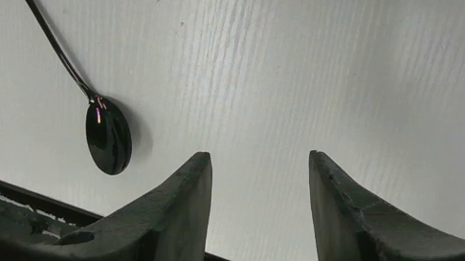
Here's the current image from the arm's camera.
Q: From the wrist camera view, how far is the thin black spoon from the fingertips?
A: It's 16.5 cm.
